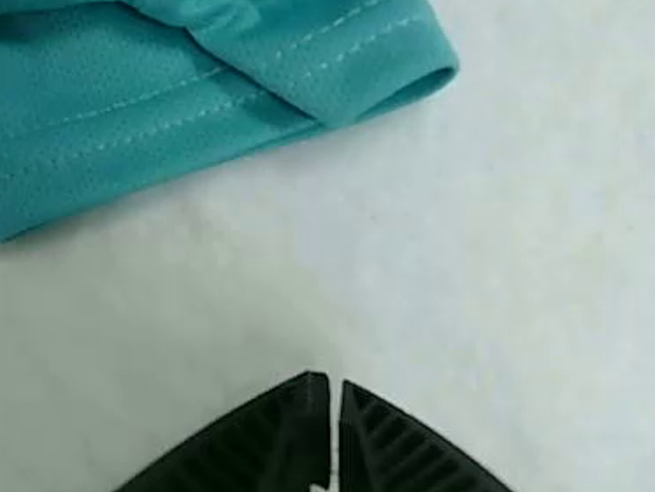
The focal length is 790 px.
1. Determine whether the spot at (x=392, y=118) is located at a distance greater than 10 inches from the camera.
No.
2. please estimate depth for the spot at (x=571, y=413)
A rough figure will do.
~17 centimetres.
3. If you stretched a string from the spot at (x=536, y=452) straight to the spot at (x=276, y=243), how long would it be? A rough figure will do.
~7 centimetres.
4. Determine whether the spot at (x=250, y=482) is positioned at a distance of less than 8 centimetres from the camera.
No.
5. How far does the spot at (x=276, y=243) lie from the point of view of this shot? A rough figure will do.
~17 centimetres.
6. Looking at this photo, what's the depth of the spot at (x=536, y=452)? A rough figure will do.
~16 centimetres.
